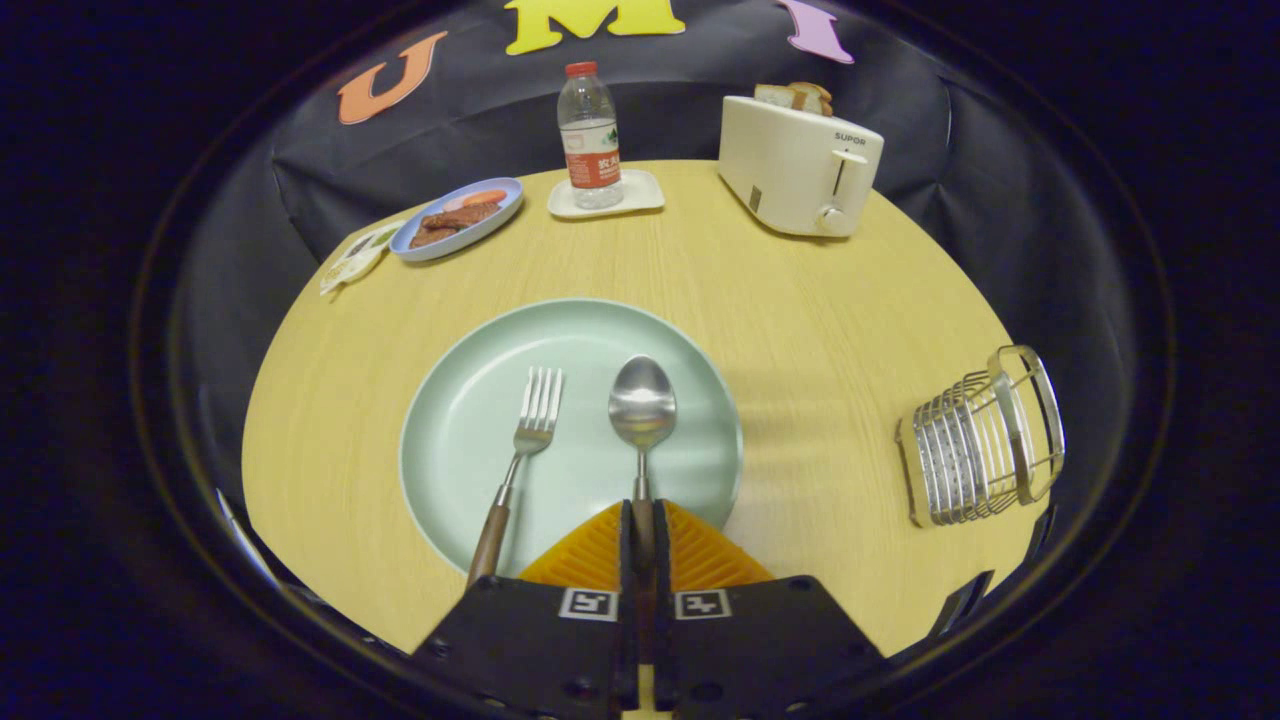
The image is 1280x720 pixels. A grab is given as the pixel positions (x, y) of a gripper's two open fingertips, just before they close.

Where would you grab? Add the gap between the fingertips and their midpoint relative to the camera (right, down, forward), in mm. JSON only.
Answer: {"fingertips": [[492, 464], [545, 468]], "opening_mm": 35, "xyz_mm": [-77, 66, 169]}

